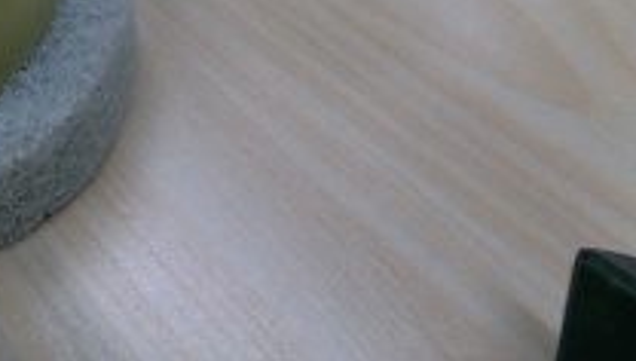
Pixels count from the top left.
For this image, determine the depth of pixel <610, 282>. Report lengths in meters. The estimated depth of pixel <610, 282> from the camera is 0.082 meters.
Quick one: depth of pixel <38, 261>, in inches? The distance between the lens and pixel <38, 261> is 4.1 inches.
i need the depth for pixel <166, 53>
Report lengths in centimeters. The estimated depth of pixel <166, 53> from the camera is 13.1 centimeters.
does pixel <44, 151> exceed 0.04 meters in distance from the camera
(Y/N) Y
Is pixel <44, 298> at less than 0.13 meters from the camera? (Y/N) Y
